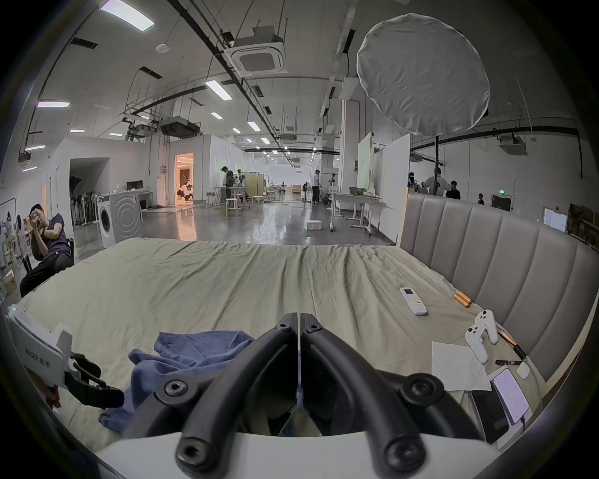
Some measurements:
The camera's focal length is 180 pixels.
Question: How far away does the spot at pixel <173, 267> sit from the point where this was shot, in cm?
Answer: Somewhere near 63.0 centimetres.

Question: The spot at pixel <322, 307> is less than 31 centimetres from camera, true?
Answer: Nope.

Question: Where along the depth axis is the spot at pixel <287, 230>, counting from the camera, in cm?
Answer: The spot at pixel <287, 230> sits about 332.7 centimetres away.

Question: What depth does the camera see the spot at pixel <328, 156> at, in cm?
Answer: The depth is 672.4 centimetres.

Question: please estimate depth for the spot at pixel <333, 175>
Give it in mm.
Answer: That's 6776 millimetres.

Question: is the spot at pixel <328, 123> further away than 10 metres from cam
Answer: Nope.

